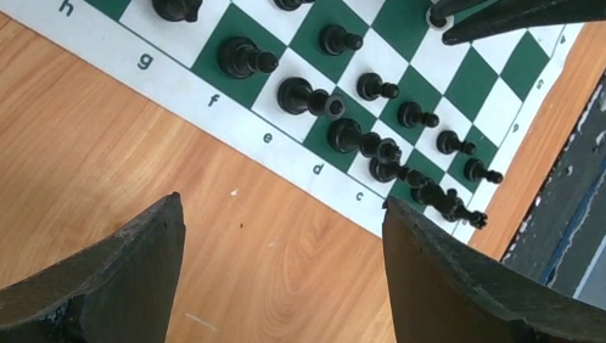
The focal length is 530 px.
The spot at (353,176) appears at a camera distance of 305 millimeters.
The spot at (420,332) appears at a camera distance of 111 millimeters.
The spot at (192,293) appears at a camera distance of 269 millimeters.
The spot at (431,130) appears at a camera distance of 330 millimeters.
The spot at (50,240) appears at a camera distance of 223 millimeters.
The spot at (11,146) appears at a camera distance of 204 millimeters.
